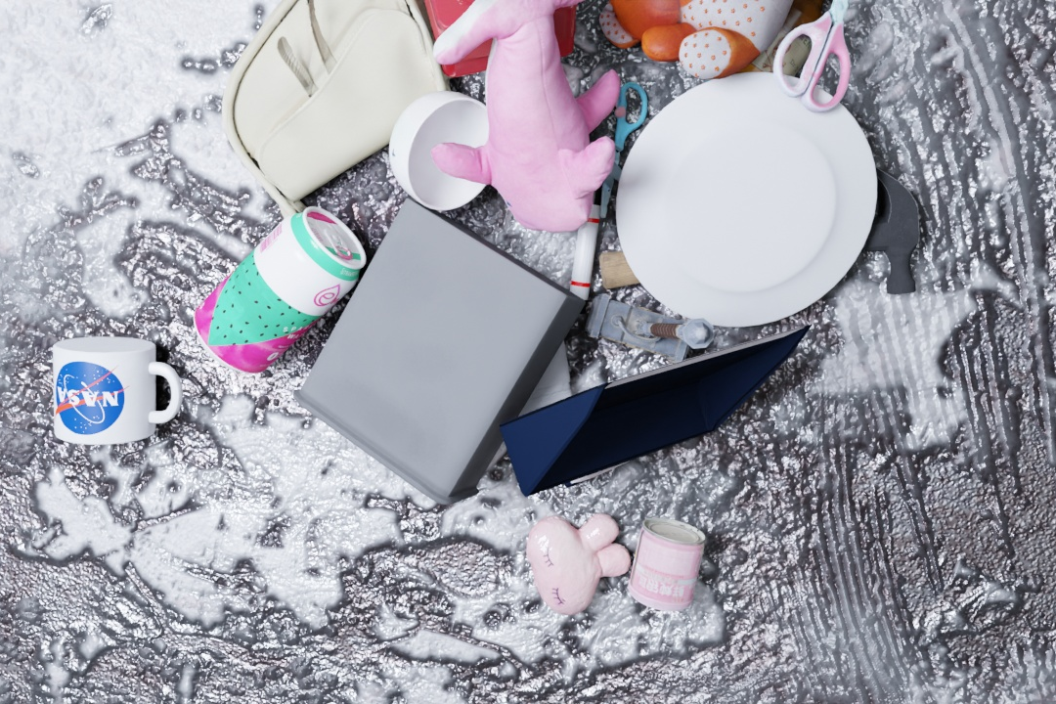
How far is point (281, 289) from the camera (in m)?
0.813
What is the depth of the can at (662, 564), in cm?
92.2
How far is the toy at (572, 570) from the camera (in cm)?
93.5
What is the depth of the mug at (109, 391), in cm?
89.0
